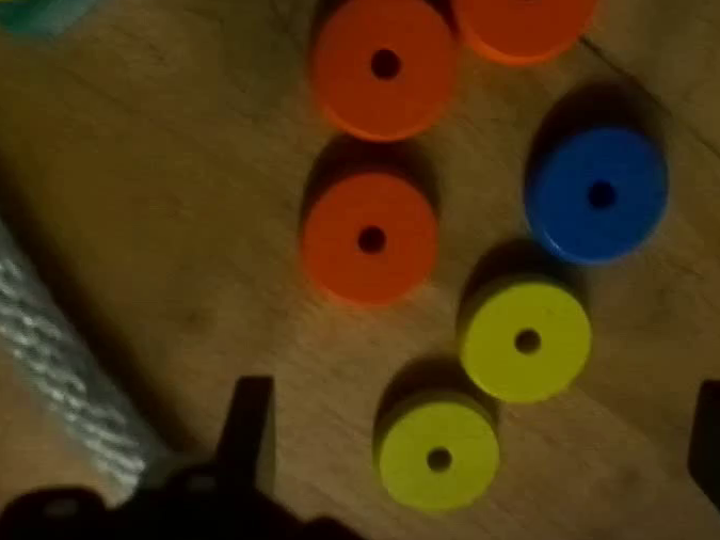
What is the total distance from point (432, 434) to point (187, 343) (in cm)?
7.3

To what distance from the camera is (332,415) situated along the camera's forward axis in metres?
0.223

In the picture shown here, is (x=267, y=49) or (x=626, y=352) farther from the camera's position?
(x=626, y=352)

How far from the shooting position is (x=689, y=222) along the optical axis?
0.216m

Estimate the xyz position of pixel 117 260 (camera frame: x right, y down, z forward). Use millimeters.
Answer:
(-64, -2, 205)

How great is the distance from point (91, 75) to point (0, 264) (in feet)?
0.168

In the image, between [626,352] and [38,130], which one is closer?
[38,130]

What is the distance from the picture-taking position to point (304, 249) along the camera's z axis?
0.641 feet

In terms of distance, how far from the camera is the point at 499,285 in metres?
0.208

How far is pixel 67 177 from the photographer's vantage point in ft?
0.650

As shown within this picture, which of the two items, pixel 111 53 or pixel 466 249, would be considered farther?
pixel 466 249

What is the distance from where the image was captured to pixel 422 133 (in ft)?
0.667

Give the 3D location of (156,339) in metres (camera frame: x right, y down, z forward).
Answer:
(-0.056, 0.019, 0.212)

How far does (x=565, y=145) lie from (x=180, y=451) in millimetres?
134

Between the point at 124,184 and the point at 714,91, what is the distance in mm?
154

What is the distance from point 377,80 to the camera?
187 mm

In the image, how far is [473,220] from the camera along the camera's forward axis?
0.211 meters
